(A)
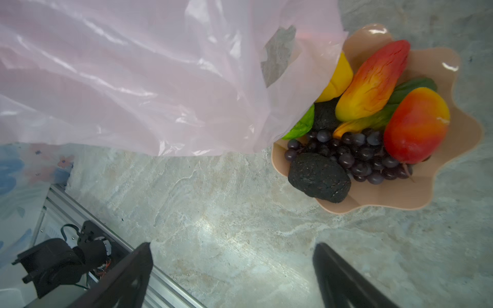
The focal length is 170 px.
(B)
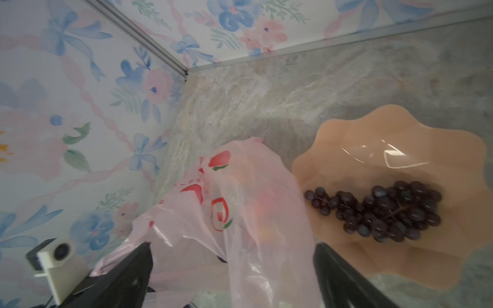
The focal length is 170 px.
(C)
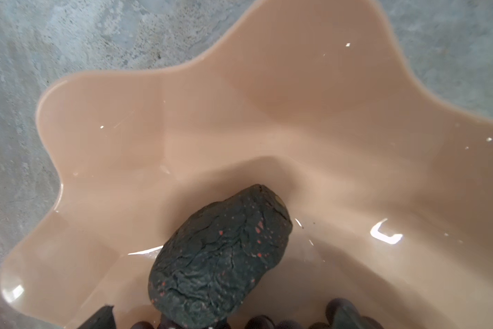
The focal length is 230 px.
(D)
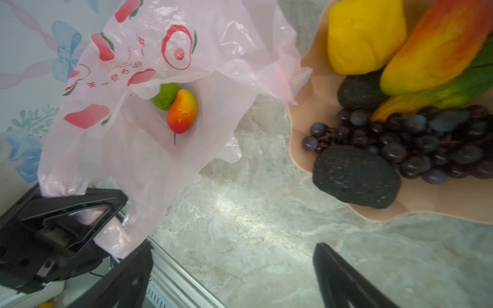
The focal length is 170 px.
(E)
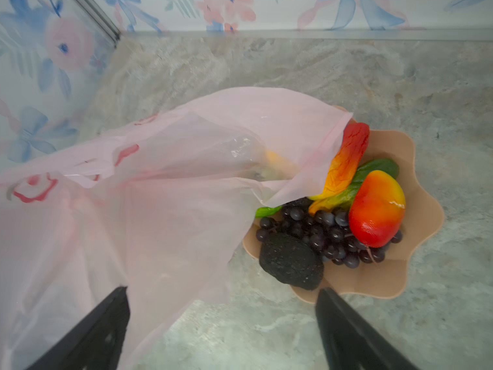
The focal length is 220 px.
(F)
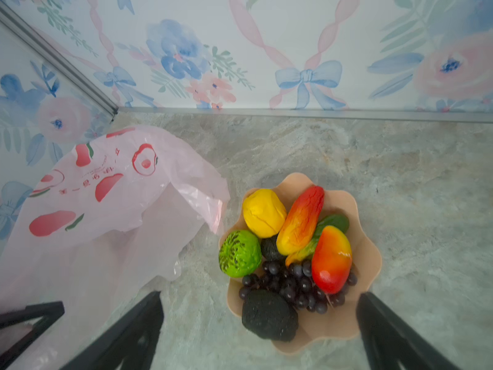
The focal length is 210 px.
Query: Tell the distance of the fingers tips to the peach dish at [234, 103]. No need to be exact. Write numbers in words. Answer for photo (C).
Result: Eighty-five millimetres
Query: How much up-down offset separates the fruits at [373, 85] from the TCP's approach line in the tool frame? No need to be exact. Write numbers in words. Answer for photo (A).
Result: Sixty-three millimetres up
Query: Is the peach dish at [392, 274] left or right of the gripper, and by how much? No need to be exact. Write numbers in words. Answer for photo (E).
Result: One hundred ninety-nine millimetres right
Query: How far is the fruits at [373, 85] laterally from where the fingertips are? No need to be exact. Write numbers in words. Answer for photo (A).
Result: One hundred seventy-two millimetres right
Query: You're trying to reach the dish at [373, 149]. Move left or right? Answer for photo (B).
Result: Right
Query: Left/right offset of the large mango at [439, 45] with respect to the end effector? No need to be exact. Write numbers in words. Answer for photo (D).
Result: One hundred sixty-nine millimetres right
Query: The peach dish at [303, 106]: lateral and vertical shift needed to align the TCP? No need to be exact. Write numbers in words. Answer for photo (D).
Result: Ninety-four millimetres right; thirty-five millimetres up
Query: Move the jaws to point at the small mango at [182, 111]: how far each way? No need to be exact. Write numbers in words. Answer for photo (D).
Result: One hundred eight millimetres left; six millimetres up
